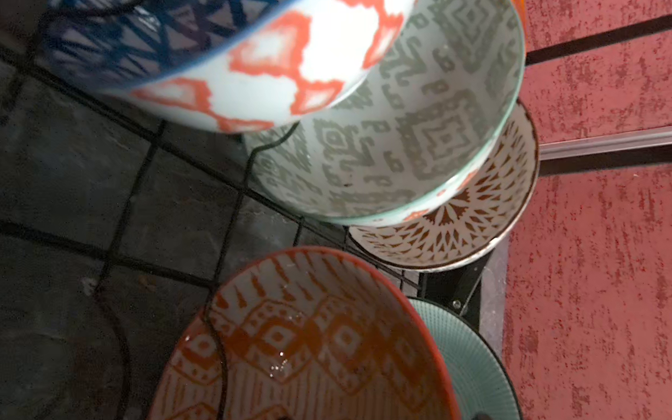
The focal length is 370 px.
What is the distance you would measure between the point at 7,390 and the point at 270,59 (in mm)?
117

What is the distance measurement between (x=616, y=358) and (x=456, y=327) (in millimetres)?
528

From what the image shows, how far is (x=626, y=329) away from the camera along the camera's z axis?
512 millimetres

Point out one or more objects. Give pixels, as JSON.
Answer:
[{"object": "orange-patterned bowl", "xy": [313, 391]}]

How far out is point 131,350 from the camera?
0.140 meters

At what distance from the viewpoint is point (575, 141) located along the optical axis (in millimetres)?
654

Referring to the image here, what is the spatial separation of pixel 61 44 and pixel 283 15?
74 millimetres

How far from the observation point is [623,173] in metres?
0.607

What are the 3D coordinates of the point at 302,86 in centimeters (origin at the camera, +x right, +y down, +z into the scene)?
(-0.7, -2.6, 8.6)

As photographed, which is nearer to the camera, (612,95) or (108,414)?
(108,414)

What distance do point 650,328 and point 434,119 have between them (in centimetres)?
56.7

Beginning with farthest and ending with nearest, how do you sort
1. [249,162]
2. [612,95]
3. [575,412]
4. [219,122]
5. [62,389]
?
1. [612,95]
2. [575,412]
3. [249,162]
4. [62,389]
5. [219,122]

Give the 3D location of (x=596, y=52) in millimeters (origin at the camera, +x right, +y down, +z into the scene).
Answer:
(370, -209, 492)

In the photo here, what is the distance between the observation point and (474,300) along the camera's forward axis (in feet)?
0.825

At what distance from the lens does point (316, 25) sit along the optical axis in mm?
73

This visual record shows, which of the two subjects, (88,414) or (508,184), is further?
(508,184)

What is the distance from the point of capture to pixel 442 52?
0.578 ft

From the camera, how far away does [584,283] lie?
57.2 centimetres
